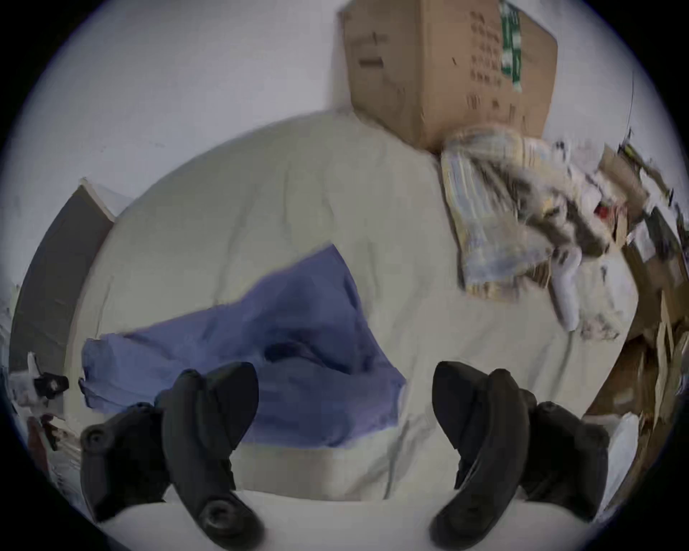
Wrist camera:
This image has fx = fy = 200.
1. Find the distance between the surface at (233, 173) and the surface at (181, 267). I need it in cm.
30.7 centimeters
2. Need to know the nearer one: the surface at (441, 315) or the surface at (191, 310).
The surface at (441, 315)
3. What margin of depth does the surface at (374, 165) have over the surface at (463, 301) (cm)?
16.2 centimeters
